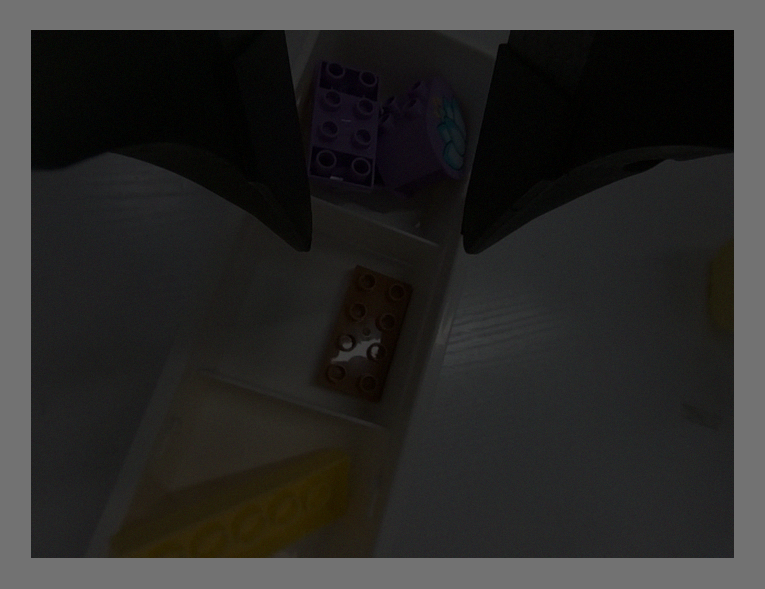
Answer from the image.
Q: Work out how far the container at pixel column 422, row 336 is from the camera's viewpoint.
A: 7.4 inches
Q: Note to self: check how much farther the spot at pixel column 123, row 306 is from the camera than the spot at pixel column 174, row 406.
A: 2.1 inches
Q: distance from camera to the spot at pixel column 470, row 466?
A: 9.1 inches
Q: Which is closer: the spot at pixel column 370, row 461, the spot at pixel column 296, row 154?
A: the spot at pixel column 296, row 154
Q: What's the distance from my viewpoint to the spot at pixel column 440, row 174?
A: 8.1 inches
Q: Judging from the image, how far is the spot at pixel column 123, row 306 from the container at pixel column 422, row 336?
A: 5.7 inches
